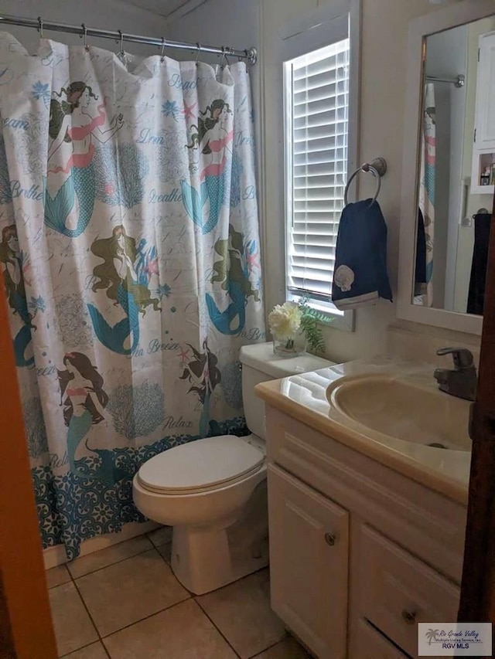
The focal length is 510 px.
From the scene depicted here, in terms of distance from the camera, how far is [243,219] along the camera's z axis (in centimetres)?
215

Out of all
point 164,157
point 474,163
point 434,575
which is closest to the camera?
point 434,575

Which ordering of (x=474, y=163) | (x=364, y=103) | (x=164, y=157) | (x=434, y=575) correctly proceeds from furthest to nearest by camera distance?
(x=164, y=157)
(x=364, y=103)
(x=474, y=163)
(x=434, y=575)

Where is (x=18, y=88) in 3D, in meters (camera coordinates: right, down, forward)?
(-0.74, -0.78, 1.65)

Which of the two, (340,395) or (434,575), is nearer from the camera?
(434,575)

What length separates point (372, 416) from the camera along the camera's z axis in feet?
4.80

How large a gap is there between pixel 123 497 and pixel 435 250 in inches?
61.7

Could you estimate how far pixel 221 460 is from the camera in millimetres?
1882

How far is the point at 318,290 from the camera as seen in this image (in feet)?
6.44

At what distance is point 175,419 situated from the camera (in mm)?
2180

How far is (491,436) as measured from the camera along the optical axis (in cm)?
53

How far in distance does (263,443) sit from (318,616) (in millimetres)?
707

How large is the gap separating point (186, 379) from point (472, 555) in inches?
65.5

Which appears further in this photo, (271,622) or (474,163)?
(271,622)

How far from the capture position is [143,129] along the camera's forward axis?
1877 mm

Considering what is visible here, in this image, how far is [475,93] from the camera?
1311mm

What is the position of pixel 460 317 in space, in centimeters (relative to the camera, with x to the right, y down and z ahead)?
(60, -3, 142)

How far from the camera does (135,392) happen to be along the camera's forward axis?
2.06 m

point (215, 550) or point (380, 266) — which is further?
point (215, 550)

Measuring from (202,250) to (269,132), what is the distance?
21.7 inches

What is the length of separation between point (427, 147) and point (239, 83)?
0.93 m

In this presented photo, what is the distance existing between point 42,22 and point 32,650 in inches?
70.7

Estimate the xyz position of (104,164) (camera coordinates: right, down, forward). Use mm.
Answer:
(-520, -600, 1842)
